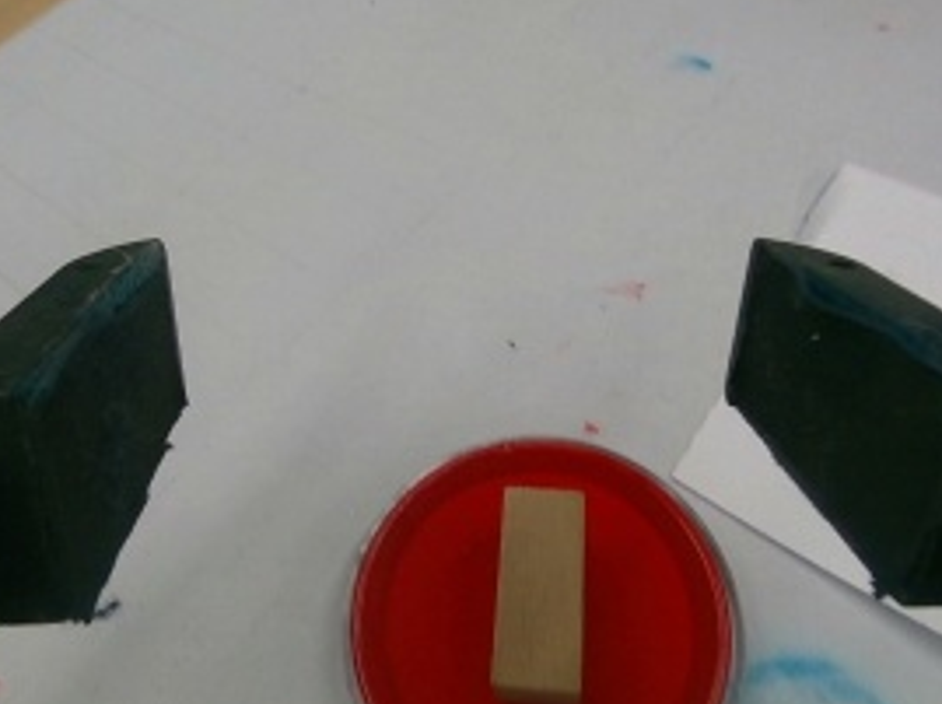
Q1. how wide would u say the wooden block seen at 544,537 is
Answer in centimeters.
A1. 1.4 cm

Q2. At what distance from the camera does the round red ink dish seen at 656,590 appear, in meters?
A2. 0.153 m

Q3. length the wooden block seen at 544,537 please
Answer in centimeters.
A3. 3.6 cm

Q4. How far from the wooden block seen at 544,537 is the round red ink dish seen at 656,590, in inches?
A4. 1.3 in

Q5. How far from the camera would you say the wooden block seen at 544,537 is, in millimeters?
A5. 138 mm

